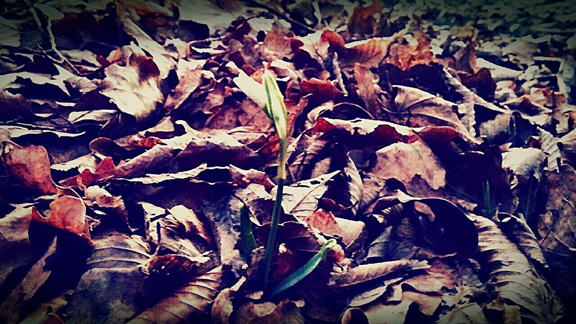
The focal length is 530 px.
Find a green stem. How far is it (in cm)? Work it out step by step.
Position in the image: (275, 214)
Edges: (264, 293), (285, 141)
Span in pixels = sqrt((285 - 264)^2 + (293 - 141)^2) = 153 px
Actual span ≈ 7.6 cm
Distance from the camera = focal length * actual span / span in pixels = 530 * 7.6 / 153 = 26.3 cm
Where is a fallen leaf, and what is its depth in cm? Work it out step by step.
Position in the image: (133, 84)
Edges: (127, 46), (139, 120)
Span in pixels = sqrt((139 - 127)^2 + (120 - 46)^2) = 75 px
Actual span ≈ 4.7 cm
Distance from the camera = focal length * actual span / span in pixels = 530 * 4.7 / 75 = 33.2 cm
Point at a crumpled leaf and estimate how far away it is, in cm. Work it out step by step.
Position in the image: (514, 276)
Edges: (471, 217), (552, 321)
Span in pixels = sqrt((552 - 471)^2 + (321 - 217)^2) = 132 px
Actual span ≈ 6.9 cm
Distance from the camera = focal length * actual span / span in pixels = 530 * 6.9 / 132 = 27.7 cm
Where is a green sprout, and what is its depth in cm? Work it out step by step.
Position in the image: (281, 130)
Edges: (265, 291), (272, 75)
Span in pixels = sqrt((272 - 265)^2 + (291 - 75)^2) = 216 px
Actual span ≈ 10.2 cm
Distance from the camera = focal length * actual span / span in pixels = 530 * 10.2 / 216 = 25.0 cm
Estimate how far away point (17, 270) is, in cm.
26.0
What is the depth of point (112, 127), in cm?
32.2
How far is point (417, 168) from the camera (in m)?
0.306
